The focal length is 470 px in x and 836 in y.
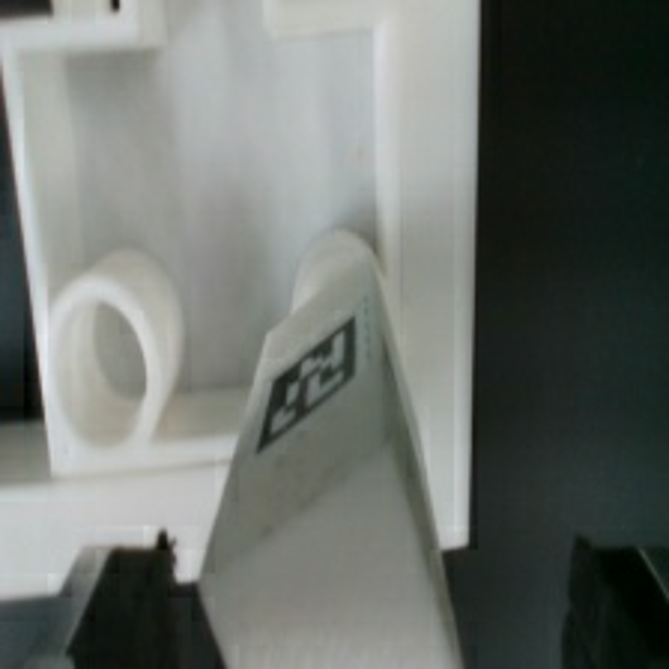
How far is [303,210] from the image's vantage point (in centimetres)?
16.7

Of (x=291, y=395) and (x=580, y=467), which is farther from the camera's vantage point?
(x=580, y=467)

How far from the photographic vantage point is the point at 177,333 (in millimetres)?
166

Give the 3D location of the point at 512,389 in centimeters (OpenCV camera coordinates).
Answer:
(6.6, 1.3, 18.0)

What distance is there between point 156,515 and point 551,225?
0.478ft

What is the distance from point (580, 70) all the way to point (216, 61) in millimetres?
124

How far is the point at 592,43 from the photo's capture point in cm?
16.1

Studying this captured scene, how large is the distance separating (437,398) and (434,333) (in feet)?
0.039

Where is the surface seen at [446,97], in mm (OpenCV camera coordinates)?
(31, -37, 135)

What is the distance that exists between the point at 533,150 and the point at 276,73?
0.297ft

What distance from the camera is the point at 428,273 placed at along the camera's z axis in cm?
14.2

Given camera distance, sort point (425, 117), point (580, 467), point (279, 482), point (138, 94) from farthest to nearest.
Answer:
point (580, 467) → point (138, 94) → point (425, 117) → point (279, 482)

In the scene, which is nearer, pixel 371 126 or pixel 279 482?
pixel 279 482

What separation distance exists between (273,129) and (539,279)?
10.1 cm

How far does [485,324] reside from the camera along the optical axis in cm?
17.5

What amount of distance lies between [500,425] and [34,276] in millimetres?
161

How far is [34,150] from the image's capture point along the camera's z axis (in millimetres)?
139

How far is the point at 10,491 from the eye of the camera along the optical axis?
144mm

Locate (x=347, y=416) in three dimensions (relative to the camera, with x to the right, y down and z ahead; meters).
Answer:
(0.002, 0.009, 0.082)

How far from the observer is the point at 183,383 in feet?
0.571

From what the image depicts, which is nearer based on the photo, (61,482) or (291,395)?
(291,395)

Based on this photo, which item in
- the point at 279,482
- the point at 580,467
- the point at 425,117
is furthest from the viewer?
the point at 580,467

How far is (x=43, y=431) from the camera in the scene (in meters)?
0.165
